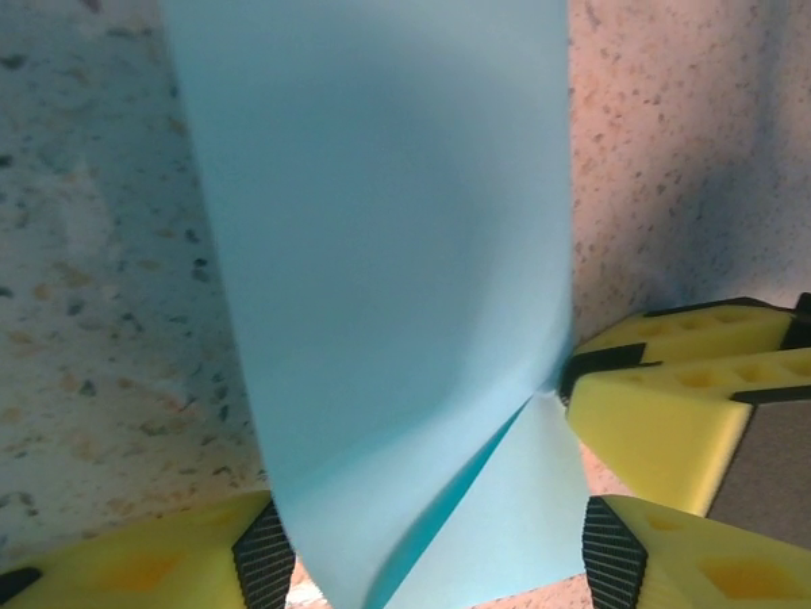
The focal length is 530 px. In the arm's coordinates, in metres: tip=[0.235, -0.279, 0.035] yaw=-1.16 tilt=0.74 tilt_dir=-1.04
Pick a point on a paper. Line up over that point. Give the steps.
Paper: at (383, 142)
Going straight down, the gripper lands at: (366, 458)
Gap right in the picture ~ 0.009 m
Gap up in the picture ~ 0.061 m
Picture right, in the arm's axes = (cos(yaw), sin(yaw)) = (cos(-1.16), sin(-1.16)) = (0.399, -0.917)
Picture up, in the arm's axes = (-sin(yaw), cos(yaw)) = (0.917, 0.399)
Move = gap right * picture right + gap up * picture up = 0.009 * (0.399, -0.917) + 0.061 * (0.917, 0.399) = (0.060, 0.016) m
Target = tip + move = (0.235, -0.279) + (0.060, 0.016) = (0.295, -0.263) m
Length of the move = sqrt(0.060**2 + 0.016**2) = 0.062 m
Already lined up (within 0.02 m)? 0.062 >= 0.02, so no
